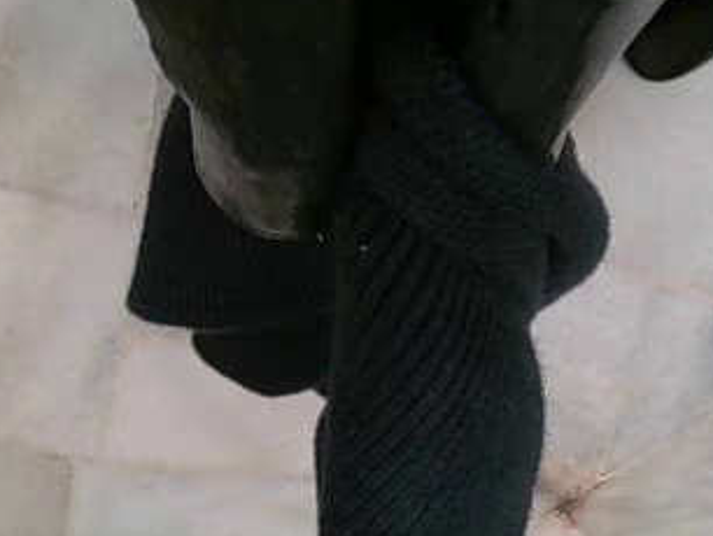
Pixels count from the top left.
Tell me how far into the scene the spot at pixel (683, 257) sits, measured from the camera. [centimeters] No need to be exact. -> 85 centimeters
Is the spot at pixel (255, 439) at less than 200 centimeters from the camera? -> yes
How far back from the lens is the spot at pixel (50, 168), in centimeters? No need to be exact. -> 81 centimeters
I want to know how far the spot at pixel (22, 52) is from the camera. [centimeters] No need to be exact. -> 77 centimeters
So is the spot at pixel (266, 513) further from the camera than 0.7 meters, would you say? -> yes
